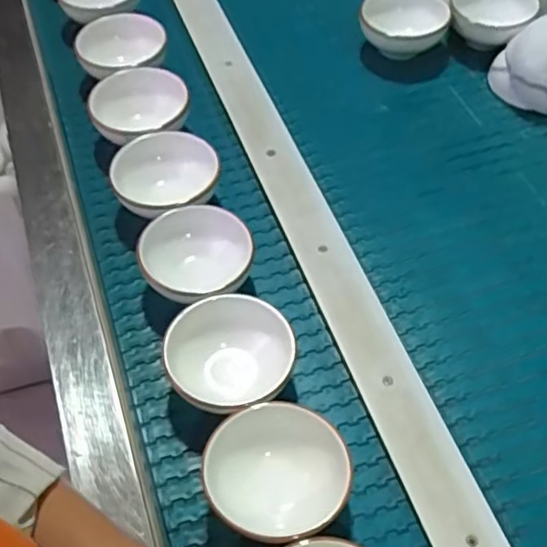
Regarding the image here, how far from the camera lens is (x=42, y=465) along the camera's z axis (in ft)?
1.143

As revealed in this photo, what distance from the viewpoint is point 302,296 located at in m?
0.596

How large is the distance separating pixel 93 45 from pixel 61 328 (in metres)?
0.420

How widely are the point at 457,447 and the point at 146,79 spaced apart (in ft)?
1.726

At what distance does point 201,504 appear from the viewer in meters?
0.465

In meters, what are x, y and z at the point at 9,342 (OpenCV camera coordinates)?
(-0.570, 0.158, 1.283)

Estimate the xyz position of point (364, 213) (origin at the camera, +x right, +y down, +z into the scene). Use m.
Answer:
(0.094, -0.055, 0.664)

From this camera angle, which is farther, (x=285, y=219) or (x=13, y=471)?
(x=285, y=219)

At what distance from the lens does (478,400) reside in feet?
1.723

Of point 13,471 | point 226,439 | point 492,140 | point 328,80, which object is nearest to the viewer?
point 13,471

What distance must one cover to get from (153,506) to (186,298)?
0.179 meters

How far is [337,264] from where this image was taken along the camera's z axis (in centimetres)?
61.8

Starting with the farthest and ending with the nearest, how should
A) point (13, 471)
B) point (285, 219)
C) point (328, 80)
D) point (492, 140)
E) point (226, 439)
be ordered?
point (328, 80)
point (492, 140)
point (285, 219)
point (226, 439)
point (13, 471)

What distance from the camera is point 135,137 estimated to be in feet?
2.199

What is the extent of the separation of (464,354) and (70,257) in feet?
1.216

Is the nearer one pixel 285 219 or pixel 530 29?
pixel 285 219

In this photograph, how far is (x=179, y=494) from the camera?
47.3 centimetres

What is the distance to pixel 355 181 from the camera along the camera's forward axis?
2.280 feet

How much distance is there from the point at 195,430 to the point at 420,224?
31.8cm

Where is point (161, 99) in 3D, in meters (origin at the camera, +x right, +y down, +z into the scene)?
(-0.130, -0.190, 0.732)

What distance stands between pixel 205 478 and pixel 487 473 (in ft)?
0.755

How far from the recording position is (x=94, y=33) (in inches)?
31.88
